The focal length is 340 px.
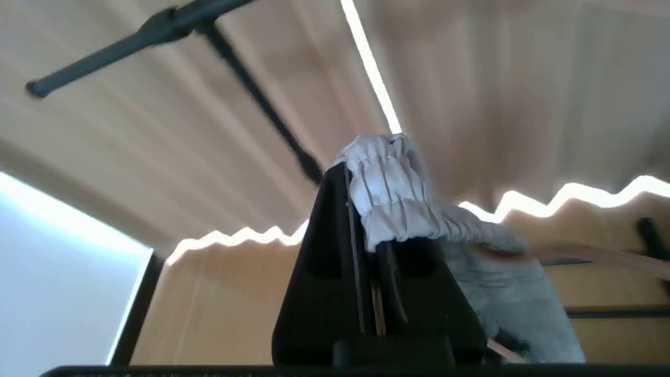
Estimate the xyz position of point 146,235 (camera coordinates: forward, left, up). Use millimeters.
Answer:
(1631, 875, -227)

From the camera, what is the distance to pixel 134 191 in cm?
129.0

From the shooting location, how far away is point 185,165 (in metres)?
1.123

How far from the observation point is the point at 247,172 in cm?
112.7

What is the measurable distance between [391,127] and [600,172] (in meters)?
0.623

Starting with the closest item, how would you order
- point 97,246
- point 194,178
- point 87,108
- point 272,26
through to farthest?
1. point 272,26
2. point 87,108
3. point 194,178
4. point 97,246

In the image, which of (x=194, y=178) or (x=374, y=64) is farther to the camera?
(x=194, y=178)

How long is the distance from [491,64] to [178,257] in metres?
1.658

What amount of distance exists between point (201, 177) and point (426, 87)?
2.594 feet

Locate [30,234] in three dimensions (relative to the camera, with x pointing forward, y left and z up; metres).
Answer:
(1.319, 1.152, -0.181)

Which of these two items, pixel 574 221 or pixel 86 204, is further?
pixel 86 204

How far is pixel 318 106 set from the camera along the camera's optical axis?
2.882 ft

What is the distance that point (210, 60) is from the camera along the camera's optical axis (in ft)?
2.523

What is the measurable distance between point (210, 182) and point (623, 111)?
3.856 feet

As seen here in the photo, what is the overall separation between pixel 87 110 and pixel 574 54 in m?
1.172

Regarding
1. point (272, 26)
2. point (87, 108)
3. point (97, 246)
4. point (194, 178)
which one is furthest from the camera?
point (97, 246)

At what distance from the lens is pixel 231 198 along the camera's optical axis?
128.1 centimetres

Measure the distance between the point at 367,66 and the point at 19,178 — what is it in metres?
1.357

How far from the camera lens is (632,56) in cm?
66.4

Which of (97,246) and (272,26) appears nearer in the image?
(272,26)

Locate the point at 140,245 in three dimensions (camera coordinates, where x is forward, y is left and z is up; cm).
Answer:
(167.9, 92.7, -28.6)

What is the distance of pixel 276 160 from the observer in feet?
3.468

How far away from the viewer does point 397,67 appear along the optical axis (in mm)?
720
